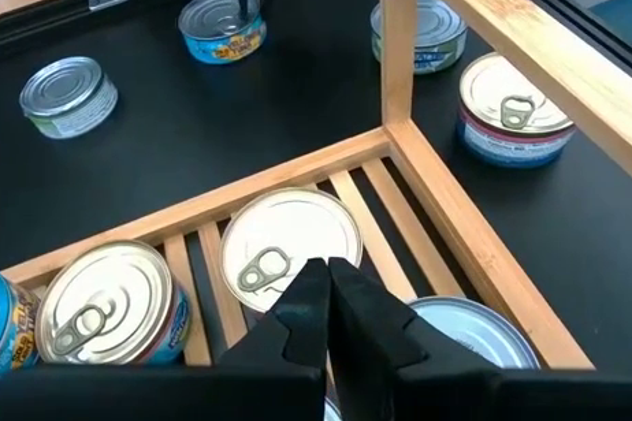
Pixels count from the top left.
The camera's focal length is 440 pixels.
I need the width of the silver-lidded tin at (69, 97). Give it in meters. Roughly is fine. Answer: Maybe 0.08 m.
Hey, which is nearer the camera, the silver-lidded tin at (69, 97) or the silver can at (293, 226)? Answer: Closer: the silver can
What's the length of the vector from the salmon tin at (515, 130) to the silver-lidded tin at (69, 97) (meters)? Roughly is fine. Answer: It comes to 0.37 m.
